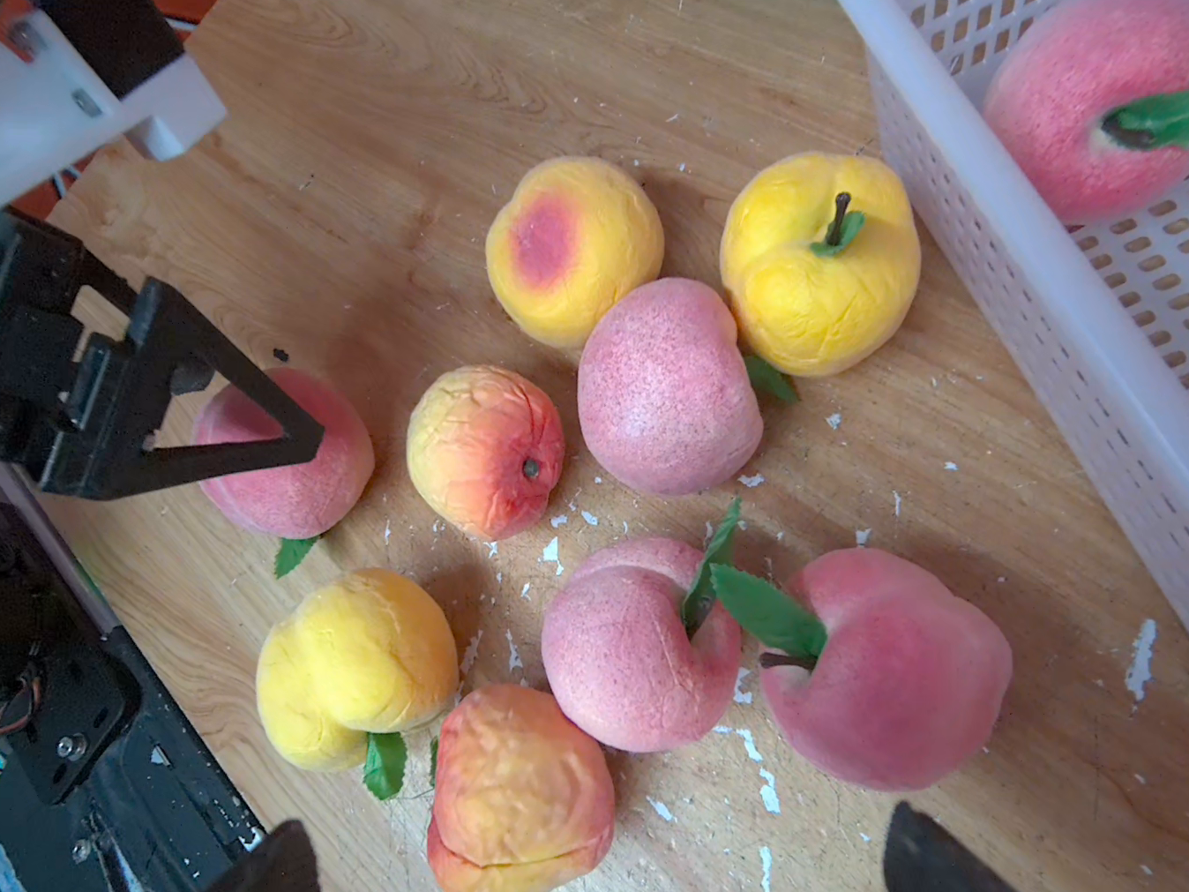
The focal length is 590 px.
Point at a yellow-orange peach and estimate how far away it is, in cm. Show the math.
Position in the image: (523, 800)
Edge pixels: (436, 786), (614, 809)
Size in the image = √((614 - 436)² + (809 - 786)²) = 179 px
Physical size ≈ 6.5 cm
Distance = focal length · physical size / size in the image = 590 · 6.5 / 179 = 21.4 cm
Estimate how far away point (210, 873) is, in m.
0.299
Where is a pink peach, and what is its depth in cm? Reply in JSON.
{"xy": [640, 683], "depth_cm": 19.5}
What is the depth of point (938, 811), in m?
0.224
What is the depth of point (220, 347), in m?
0.208
